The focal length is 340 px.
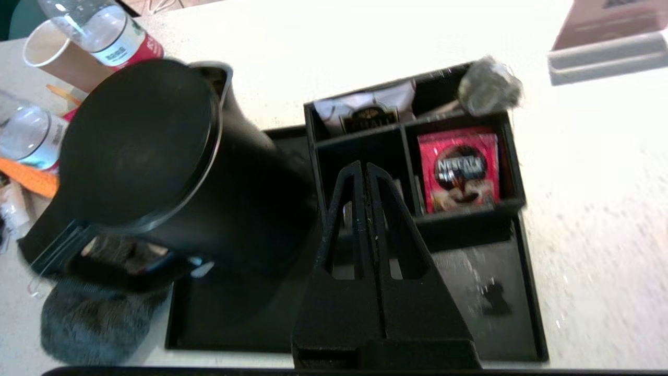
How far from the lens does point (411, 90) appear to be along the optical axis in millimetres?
289

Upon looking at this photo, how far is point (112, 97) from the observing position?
23.3 centimetres

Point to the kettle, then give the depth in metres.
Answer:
(141, 157), 0.215 metres

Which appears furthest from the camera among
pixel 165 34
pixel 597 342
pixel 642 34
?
pixel 165 34

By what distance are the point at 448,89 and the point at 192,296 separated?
348 millimetres

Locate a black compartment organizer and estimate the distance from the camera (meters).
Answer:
(514,157), 0.275 meters

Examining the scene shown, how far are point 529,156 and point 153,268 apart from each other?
1.262 ft

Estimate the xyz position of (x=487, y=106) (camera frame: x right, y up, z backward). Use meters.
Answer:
(0.120, 0.068, -0.266)

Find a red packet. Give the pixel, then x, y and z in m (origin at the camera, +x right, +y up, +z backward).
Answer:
(458, 170), at (0.111, 0.020, -0.303)

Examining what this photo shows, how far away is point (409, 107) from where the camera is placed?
30.6 cm

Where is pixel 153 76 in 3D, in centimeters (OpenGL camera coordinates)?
(-12.4, 7.9, -22.9)

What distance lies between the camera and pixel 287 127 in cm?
40.1

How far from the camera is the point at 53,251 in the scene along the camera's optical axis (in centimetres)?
22.3

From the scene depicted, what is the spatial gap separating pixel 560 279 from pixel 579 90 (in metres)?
0.19

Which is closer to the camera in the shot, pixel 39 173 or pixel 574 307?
pixel 574 307

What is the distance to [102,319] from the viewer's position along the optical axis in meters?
0.36

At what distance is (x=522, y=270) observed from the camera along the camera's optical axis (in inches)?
12.05

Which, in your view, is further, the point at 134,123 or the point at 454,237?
the point at 454,237

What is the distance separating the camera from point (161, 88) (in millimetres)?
225

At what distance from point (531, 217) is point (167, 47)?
55.3 centimetres
